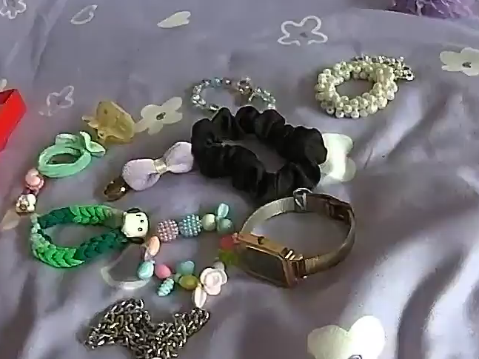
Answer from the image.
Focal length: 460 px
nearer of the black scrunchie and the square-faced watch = square-faced watch
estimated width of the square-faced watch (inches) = 2.7
